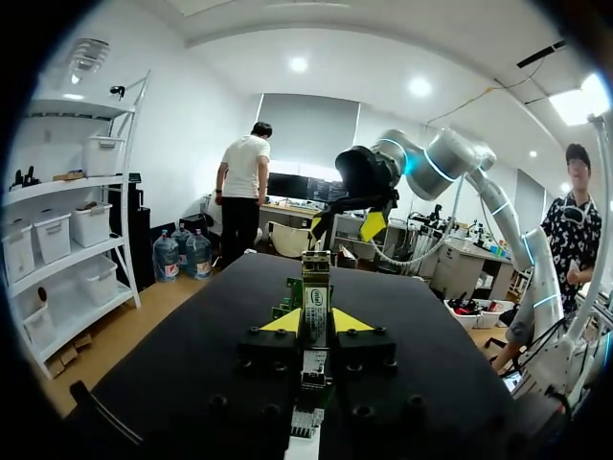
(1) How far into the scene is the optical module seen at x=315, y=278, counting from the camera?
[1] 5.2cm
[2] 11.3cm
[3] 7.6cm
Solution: [2] 11.3cm
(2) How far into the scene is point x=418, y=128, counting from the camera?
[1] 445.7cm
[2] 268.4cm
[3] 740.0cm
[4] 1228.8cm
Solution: [2] 268.4cm
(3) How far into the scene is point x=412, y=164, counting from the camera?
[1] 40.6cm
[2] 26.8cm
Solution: [1] 40.6cm
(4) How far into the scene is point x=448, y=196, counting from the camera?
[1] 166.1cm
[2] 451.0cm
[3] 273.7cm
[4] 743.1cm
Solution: [3] 273.7cm
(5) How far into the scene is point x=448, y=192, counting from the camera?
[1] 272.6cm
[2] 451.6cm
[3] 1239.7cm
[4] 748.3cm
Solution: [1] 272.6cm
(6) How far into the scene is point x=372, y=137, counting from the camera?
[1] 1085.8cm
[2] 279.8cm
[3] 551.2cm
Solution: [2] 279.8cm
